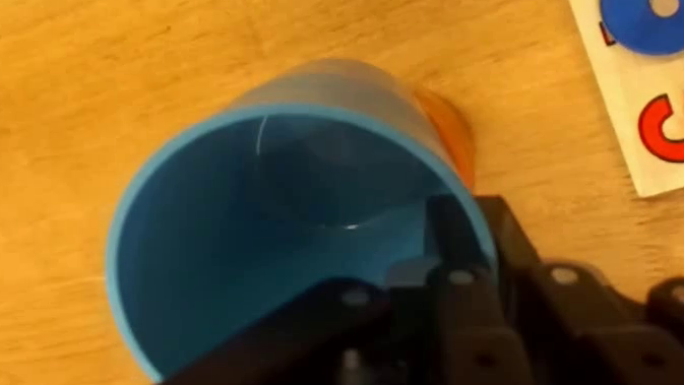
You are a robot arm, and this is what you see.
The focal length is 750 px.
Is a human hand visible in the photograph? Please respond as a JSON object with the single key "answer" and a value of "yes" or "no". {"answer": "no"}
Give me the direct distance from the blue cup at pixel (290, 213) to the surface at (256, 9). approximately 11.5 cm
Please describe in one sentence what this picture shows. A black gripper is positioned at the rim of a blue cup on a light wooden surface, with an orange object partly hidden behind the cup and a pale board bearing a red letter-like shape and a blue piece at the upper right.
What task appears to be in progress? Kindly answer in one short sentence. The gripper appears to be grasping or moving a cup by its rim.
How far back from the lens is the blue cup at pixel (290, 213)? approximately 23.7 cm
